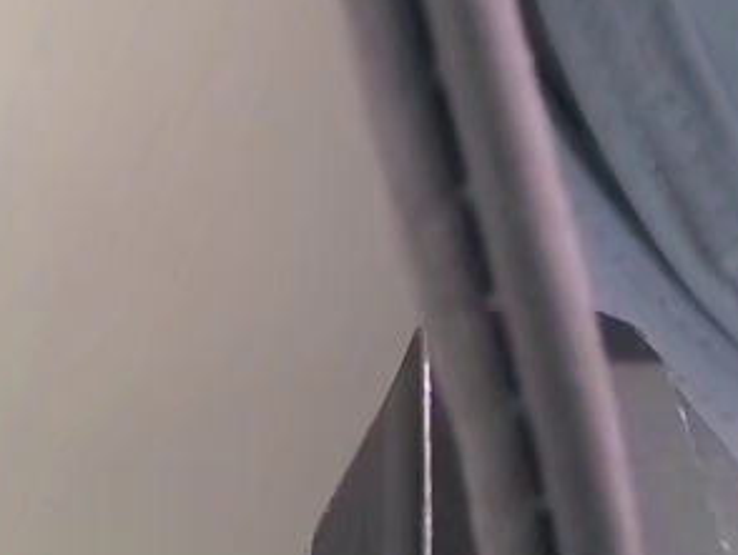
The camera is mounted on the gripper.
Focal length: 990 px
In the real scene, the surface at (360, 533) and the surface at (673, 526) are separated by 2 cm, point to point.
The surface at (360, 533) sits 7 cm from the camera.
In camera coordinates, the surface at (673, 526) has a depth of 7 cm.
